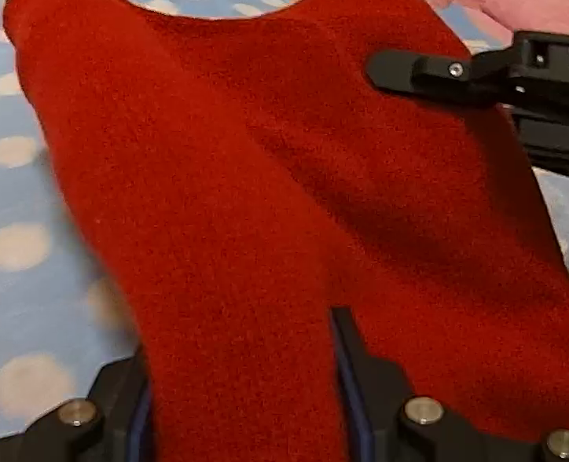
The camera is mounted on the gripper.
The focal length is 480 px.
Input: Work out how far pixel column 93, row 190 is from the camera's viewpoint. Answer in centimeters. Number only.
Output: 11.1
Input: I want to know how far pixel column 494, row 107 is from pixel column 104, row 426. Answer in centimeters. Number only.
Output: 17.2
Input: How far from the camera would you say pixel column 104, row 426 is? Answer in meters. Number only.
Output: 0.075
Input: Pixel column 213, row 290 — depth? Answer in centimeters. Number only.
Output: 9.5
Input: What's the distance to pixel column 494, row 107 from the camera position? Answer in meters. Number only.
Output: 0.174
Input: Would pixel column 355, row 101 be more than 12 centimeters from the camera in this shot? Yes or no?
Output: Yes.
